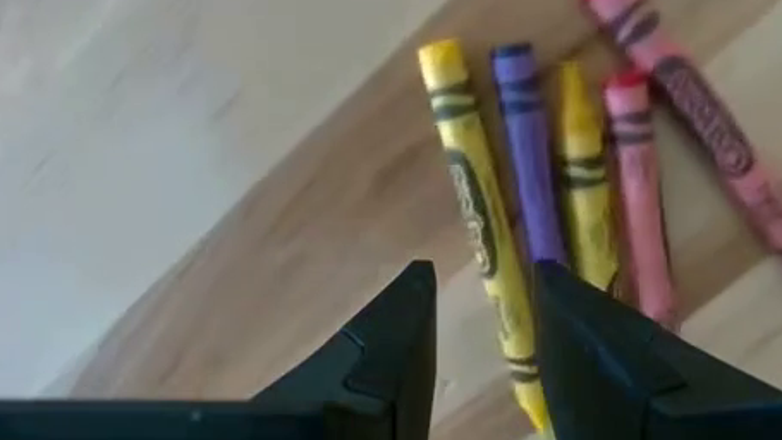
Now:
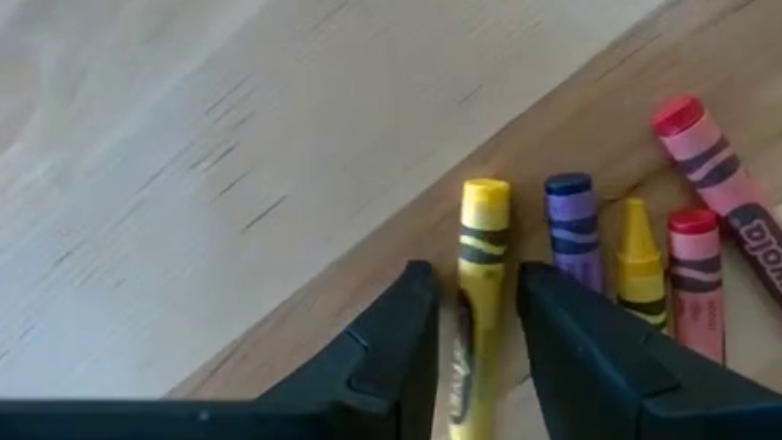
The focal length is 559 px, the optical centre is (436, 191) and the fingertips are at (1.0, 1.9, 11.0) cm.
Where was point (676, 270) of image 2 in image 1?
[611, 128]
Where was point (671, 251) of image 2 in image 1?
[606, 110]
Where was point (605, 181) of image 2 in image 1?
[545, 47]
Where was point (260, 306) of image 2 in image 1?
[232, 193]
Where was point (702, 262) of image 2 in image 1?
[633, 115]
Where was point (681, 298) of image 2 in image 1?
[618, 152]
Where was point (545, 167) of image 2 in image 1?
[489, 33]
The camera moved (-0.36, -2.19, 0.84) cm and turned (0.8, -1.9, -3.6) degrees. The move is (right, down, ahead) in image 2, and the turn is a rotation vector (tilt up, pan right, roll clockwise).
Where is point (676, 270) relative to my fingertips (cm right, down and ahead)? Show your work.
In image 1: (611, 128)
Lens distortion: small
With the camera's turn undone = (611, 128) rotated by (-0.8, 1.9, 3.6) degrees = (635, 147)
Disparity in y = 147 − 270 = -123 px
Pixels from centre = 147 − 191 = -44 px
Depth = (focal length × move down − pixels from centre × move ahead) ÷ disparity = (559 × (-2.19) − (-44) × 0.84) ÷ (-123) = (-1224.21 − (-36.96)) ÷ (-123) = -1187.25 ÷ (-123) = 9.7 cm
Right of the camera = (x − centre x) × depth ÷ focal length = (676 − 436) × 9.7 ÷ 559 = 4.2 cm
Down from the camera = (y − centre y) × depth ÷ focal length = (270 − 191) × 9.7 ÷ 559 = 1.4 cm
Offset = (right, down, depth) − fingertips = (4.2, 1.4, 9.7) − (1.0, 1.9, 11.0) = (3.2, -0.5, -1.3) cm
Between the fingers? maybe
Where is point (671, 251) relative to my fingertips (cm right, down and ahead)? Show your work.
In image 1: (606, 110)
Lens distortion: small
With the camera's turn undone = (606, 110) rotated by (-0.8, 1.9, 3.6) degrees = (631, 129)
Disparity in y = 129 − 251 = -122 px
Pixels from centre = 129 − 191 = -62 px
Depth = (focal length × move down − pixels from centre × move ahead) ÷ disparity = (559 × (-2.19) − (-62) × 0.84) ÷ (-122) = (-1224.21 − (-52.08)) ÷ (-122) = -1172.13 ÷ (-122) = 9.6 cm
Right of the camera = (x − centre x) × depth ÷ focal length = (671 − 436) × 9.6 ÷ 559 = 4.0 cm
Down from the camera = (y − centre y) × depth ÷ focal length = (251 − 191) × 9.6 ÷ 559 = 1.0 cm
Offset = (right, down, depth) − fingertips = (4.0, 1.0, 9.6) − (1.0, 1.9, 11.0) = (3.0, -0.9, -1.4) cm
Between the fingers? maybe
